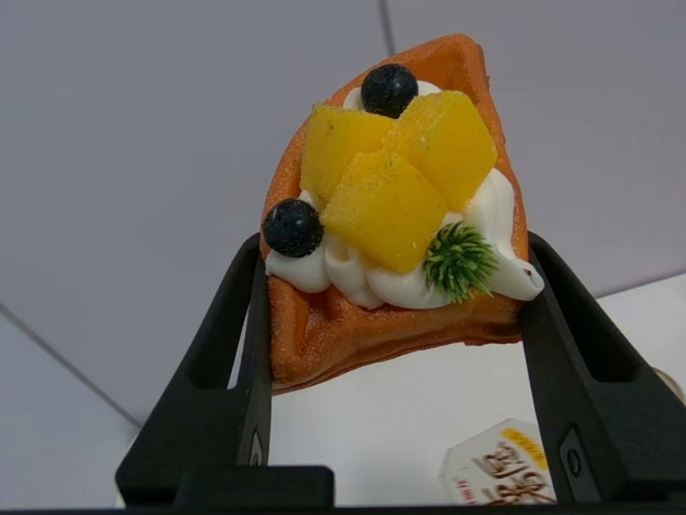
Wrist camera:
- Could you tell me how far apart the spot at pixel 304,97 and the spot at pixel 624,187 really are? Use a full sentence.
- The distance from the spot at pixel 304,97 to the spot at pixel 624,187 is 33.4 cm.
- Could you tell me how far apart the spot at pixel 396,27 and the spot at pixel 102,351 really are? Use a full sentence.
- The distance from the spot at pixel 396,27 to the spot at pixel 102,351 is 44.6 cm.
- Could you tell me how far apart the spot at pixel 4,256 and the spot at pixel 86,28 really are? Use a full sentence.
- The distance from the spot at pixel 4,256 to the spot at pixel 86,28 is 22.8 cm.
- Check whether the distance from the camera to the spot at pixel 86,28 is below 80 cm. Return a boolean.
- True
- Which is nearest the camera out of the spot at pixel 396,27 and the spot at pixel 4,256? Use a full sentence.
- In the depth comparison of the spot at pixel 396,27 and the spot at pixel 4,256, the closer one is the spot at pixel 396,27.
